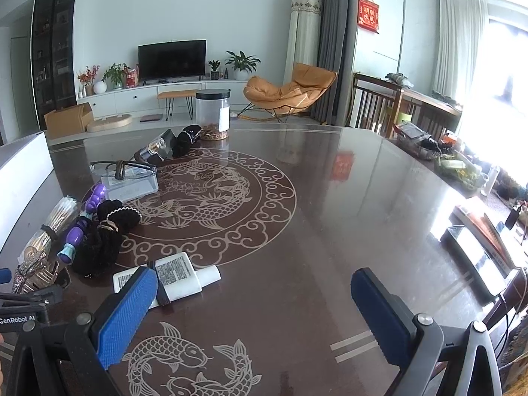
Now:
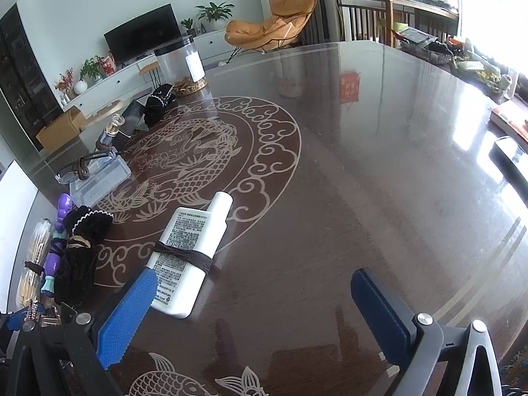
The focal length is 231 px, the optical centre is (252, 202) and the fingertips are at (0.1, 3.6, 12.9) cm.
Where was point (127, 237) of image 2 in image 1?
[151, 236]
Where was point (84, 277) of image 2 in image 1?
[113, 254]
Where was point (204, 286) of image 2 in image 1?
[214, 282]
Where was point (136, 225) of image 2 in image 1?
[159, 230]
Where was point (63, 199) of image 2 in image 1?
[99, 188]
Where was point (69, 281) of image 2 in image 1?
[98, 253]
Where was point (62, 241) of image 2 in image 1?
[88, 220]
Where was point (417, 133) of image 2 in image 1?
[383, 215]
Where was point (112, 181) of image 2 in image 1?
[141, 190]
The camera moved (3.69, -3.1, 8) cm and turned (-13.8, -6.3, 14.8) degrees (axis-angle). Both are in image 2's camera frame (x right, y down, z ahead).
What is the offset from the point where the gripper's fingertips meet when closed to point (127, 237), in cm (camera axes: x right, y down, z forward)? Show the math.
Same point in image 1: (151, 236)
Lens distortion: too large to triangulate
Depth by eye ≈ 20.6 cm
Right of the camera ≈ -12.7 cm
Down from the camera ≈ 3.6 cm
Offset = (right, down, depth) - fingertips = (-12.7, 3.6, 20.6) - (0.1, 3.6, 12.9) = (-12.8, 0.0, 7.7) cm
Between the fingers? no
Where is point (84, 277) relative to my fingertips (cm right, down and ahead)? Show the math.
Same point in image 1: (113, 254)
Lens distortion: too large to triangulate
Depth by eye ≈ 16.0 cm
Right of the camera ≈ -15.3 cm
Down from the camera ≈ 6.8 cm
Offset = (right, down, depth) - fingertips = (-15.3, 6.8, 16.0) - (0.1, 3.6, 12.9) = (-15.4, 3.2, 3.1) cm
Between the fingers? no
